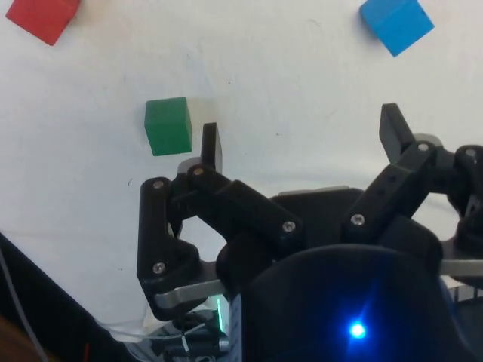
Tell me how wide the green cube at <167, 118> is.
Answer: 5.4 centimetres
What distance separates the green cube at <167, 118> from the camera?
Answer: 54.1 centimetres
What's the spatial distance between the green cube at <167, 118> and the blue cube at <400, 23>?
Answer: 27.3 centimetres
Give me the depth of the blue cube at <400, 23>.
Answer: 47.1 centimetres
